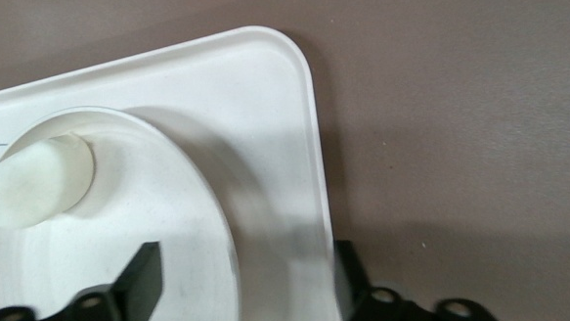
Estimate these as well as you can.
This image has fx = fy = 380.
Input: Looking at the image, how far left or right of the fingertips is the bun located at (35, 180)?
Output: My estimate is 0.124 meters left.
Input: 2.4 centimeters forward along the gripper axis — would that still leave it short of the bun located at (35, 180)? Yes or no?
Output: yes
